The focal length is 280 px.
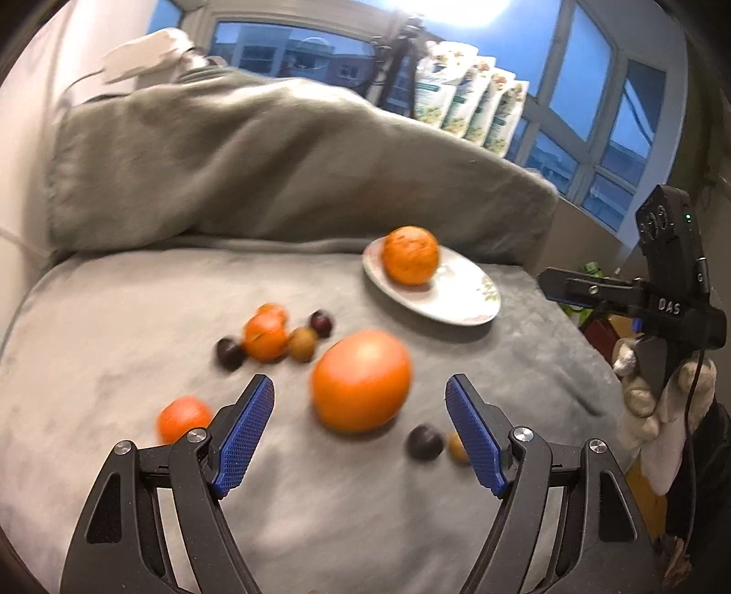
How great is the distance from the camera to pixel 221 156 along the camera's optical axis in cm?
23.8

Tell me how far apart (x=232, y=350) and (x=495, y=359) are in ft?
0.87

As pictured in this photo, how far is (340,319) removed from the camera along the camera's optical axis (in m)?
0.27

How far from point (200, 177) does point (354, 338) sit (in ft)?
0.77

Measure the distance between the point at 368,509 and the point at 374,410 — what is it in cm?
6.7

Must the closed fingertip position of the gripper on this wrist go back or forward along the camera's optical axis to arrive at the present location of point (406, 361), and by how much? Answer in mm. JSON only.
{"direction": "forward", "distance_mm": 57}

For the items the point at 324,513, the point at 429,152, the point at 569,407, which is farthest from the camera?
the point at 429,152

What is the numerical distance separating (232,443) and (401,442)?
0.15m

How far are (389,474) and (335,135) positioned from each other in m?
0.33

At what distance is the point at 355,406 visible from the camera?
159 mm

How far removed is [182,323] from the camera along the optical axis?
0.21 meters

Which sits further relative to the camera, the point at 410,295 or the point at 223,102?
the point at 410,295

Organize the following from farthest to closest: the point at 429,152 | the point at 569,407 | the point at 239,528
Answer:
the point at 429,152 > the point at 569,407 > the point at 239,528

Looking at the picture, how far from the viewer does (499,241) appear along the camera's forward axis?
467mm

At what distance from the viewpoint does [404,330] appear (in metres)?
0.29

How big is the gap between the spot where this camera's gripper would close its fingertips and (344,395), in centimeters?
3.6

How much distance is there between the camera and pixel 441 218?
0.40m

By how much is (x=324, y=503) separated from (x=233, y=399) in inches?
3.82

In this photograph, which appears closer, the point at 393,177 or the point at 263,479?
the point at 263,479

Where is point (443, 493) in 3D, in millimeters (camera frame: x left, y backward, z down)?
(-58, -158, 133)

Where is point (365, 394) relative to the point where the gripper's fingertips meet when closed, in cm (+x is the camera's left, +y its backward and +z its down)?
(-0.3, -3.0, 1.9)

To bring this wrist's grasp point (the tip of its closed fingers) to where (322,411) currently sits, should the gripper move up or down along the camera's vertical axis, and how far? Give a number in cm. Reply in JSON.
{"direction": "down", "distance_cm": 3.4}

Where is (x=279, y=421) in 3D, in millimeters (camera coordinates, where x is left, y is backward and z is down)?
(56, -179, 82)

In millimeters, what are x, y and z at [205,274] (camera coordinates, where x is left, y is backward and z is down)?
(166, -268, -31)

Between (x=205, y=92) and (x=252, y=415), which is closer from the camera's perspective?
(x=252, y=415)

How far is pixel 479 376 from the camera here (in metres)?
0.26

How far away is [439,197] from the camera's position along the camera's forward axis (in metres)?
0.37
